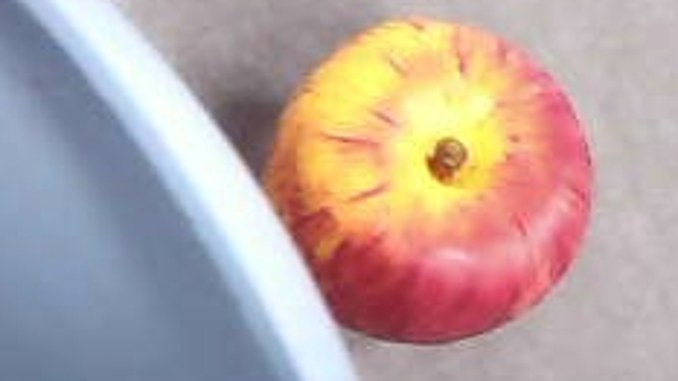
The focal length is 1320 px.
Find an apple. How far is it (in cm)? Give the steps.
Pixel: (426, 181)
Opposite edges: (357, 36), (511, 316)
Size in the image = sqrt((511 - 357)^2 + (316 - 36)^2) = 320 px
True size: about 7.2 cm
Distance = focal length * true size / size in the image = 1320 * 7.2 / 320 = 29.7 cm
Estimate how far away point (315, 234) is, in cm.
28.8
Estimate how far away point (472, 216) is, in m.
0.288
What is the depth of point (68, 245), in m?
0.174
